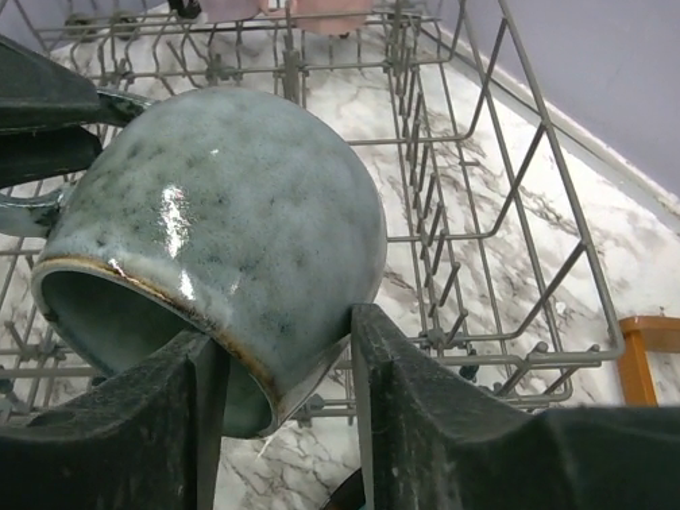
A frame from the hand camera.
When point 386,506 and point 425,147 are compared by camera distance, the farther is point 425,147.
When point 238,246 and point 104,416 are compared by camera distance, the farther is point 238,246.
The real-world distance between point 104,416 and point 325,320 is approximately 2.7 inches.
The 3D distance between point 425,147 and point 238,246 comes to 16.2 inches.
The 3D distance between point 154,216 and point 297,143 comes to 1.6 inches.
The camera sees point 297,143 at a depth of 5.4 inches.
